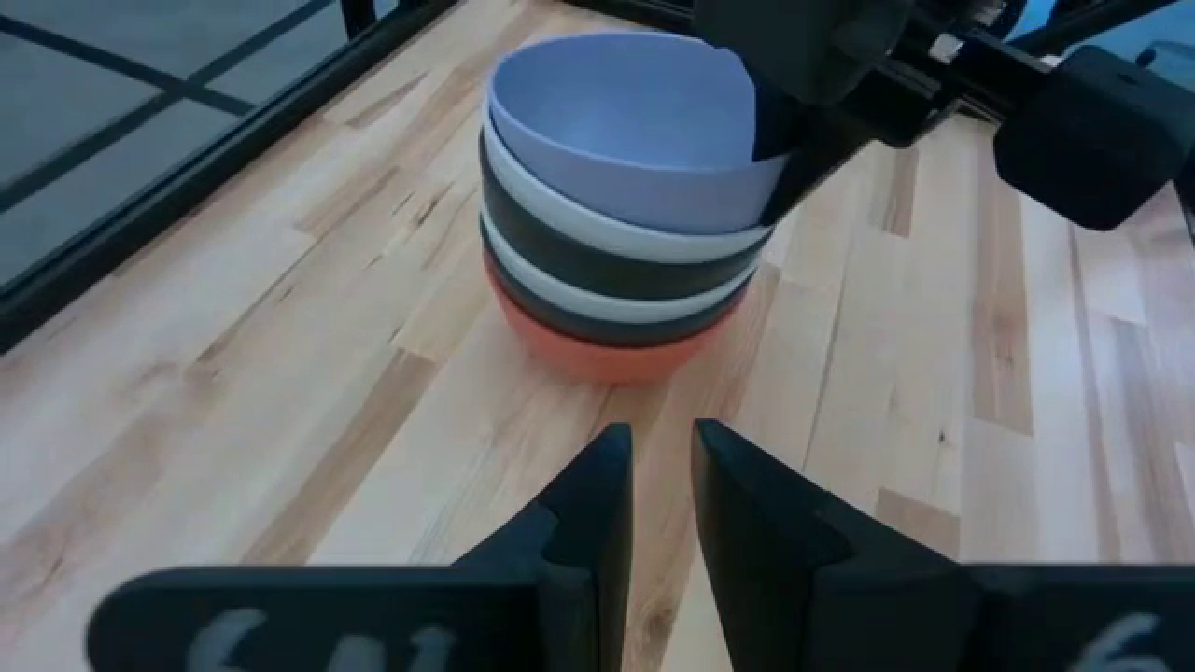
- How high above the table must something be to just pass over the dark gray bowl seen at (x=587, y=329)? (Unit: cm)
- approx. 9.1 cm
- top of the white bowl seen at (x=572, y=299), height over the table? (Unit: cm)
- approx. 10.8 cm
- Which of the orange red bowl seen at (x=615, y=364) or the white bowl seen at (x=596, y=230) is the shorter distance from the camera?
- the white bowl
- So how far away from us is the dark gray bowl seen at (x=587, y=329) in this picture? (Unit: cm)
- approx. 28.7 cm
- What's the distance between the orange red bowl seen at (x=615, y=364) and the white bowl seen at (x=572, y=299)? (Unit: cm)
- approx. 5.1 cm
